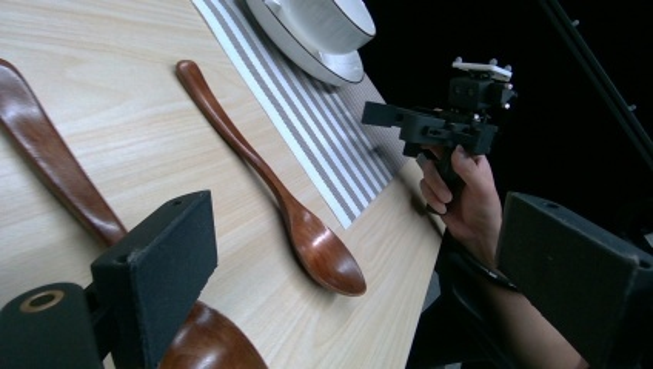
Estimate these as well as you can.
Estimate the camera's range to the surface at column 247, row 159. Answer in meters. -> 0.212 meters
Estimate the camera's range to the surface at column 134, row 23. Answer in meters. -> 0.204 meters
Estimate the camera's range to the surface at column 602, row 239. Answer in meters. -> 0.068 meters
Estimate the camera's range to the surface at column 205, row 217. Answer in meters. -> 0.079 meters
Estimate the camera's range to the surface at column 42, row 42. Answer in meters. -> 0.154 meters
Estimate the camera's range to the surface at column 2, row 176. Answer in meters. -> 0.119 meters
